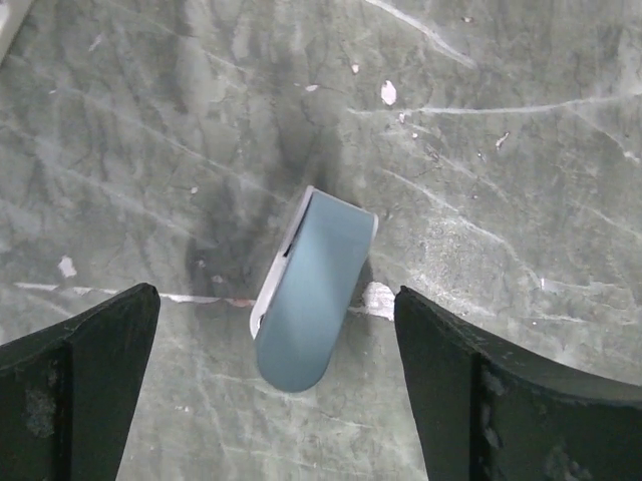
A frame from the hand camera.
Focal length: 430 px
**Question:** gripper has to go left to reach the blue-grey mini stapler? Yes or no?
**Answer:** No

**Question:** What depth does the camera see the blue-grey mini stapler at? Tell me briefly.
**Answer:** Looking through the camera, the blue-grey mini stapler is about 12.9 centimeters away.

